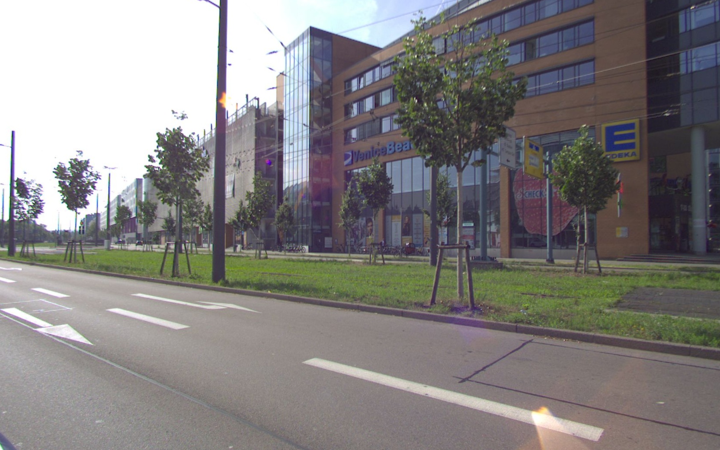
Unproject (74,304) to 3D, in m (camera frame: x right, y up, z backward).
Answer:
(-6.59, -1.78, -9.63)

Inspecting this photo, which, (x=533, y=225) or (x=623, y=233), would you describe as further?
(x=533, y=225)

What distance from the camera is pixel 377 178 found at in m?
25.1

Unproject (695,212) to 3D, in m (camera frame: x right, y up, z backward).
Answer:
(24.82, 0.87, -33.34)

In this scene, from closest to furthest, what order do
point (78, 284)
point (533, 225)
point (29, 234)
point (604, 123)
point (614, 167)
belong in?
point (78, 284), point (614, 167), point (29, 234), point (604, 123), point (533, 225)

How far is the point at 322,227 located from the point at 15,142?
34.3 meters

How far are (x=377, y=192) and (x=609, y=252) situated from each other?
67.9ft

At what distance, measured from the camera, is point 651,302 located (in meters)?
11.2

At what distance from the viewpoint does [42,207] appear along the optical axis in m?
30.9

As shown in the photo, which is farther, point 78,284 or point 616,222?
point 616,222

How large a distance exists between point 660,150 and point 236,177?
6033cm

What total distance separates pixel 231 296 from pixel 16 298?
18.6ft

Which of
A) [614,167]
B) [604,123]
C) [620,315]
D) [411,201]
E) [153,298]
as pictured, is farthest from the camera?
[411,201]

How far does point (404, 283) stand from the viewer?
52.9 ft

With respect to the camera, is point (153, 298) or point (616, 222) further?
point (616, 222)

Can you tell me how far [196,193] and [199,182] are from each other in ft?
2.06

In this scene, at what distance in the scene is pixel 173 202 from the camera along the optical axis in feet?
51.2

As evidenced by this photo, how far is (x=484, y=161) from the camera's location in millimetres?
8435

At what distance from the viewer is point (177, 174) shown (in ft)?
49.5

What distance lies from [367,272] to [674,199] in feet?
95.1

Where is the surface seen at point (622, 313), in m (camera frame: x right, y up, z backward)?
(5.23, -1.71, -8.87)

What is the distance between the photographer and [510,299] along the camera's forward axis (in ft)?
34.7

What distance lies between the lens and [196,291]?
11783 millimetres
